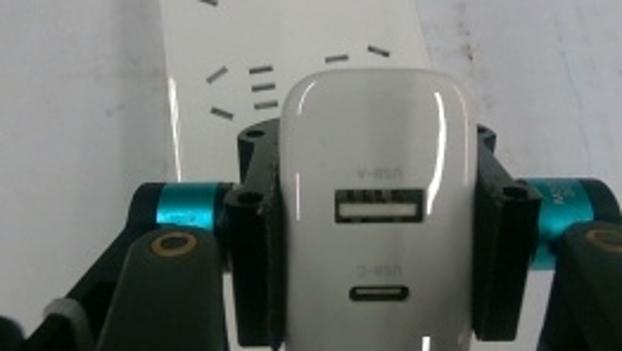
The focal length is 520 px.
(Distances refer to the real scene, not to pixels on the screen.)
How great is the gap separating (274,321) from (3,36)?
0.590 feet

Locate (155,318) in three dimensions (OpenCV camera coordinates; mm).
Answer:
(-18, 17, 61)

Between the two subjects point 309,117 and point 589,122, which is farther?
point 589,122

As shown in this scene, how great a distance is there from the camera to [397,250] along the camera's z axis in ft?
0.30

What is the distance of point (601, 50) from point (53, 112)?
21.7cm

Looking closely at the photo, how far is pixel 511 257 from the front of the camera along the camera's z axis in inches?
3.38

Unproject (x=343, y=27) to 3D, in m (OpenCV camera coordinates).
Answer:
(0.011, -0.050, 0.174)

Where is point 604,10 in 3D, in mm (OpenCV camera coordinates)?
(121, -68, 212)

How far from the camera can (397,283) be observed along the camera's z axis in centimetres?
9.3

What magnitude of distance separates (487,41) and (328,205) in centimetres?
14.5

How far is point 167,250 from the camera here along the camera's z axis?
7.5 centimetres

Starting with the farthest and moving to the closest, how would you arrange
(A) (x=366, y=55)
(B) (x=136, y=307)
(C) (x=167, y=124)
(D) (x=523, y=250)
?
(C) (x=167, y=124)
(A) (x=366, y=55)
(D) (x=523, y=250)
(B) (x=136, y=307)

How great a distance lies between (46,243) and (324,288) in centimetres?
13.0

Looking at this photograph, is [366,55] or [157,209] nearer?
[157,209]

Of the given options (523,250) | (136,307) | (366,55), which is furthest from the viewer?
(366,55)

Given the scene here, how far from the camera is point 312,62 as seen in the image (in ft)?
0.56

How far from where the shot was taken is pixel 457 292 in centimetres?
9.3

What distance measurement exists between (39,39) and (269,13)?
9.8cm

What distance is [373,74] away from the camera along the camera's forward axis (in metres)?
0.09

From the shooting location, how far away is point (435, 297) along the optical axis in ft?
0.31

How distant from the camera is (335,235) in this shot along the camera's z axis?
93 mm

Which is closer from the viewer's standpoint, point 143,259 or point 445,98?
point 143,259

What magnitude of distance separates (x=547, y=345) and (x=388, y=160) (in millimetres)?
40
